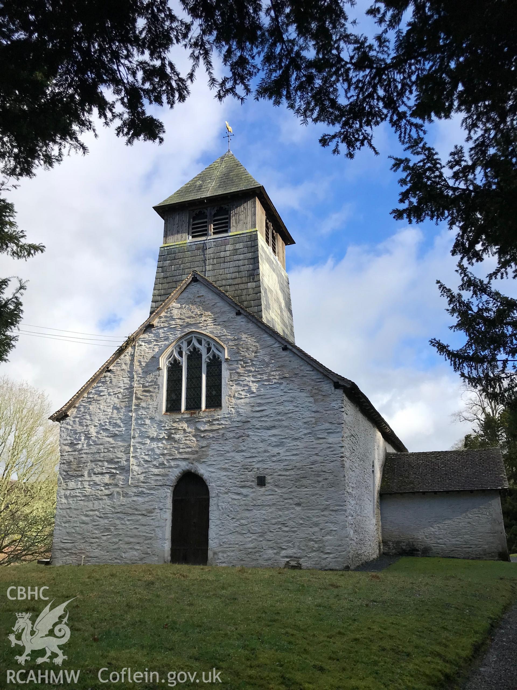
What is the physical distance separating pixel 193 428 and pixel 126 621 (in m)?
9.01

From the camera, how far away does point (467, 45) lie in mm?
5266

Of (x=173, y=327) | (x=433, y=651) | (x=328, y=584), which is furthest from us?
(x=173, y=327)

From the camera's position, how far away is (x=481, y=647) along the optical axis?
7.46 m

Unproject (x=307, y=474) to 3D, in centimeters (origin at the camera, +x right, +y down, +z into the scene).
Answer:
(137, 364, 1448)

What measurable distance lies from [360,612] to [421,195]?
6.45m

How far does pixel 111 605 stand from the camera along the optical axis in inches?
317

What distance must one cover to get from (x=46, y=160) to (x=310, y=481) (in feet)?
36.0

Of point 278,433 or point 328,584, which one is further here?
point 278,433

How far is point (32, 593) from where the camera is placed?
30.1 ft

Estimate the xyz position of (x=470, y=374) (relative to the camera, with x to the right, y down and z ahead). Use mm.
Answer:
(3351, 471, 8156)

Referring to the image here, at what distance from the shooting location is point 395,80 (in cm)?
599

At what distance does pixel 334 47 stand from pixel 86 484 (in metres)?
14.6

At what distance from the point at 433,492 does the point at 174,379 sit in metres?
10.6

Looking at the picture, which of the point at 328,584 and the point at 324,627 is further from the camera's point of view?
the point at 328,584

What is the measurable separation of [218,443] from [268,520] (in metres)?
2.69

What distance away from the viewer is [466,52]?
5.34 m

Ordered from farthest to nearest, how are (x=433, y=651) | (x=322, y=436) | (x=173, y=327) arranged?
(x=173, y=327), (x=322, y=436), (x=433, y=651)

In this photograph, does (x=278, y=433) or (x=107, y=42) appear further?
(x=278, y=433)

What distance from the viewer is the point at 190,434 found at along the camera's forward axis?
16016 millimetres

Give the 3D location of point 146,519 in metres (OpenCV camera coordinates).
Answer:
(-3.40, 5.28, 15.59)

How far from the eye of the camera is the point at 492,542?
1823 cm

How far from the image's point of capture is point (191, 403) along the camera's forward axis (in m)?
16.6
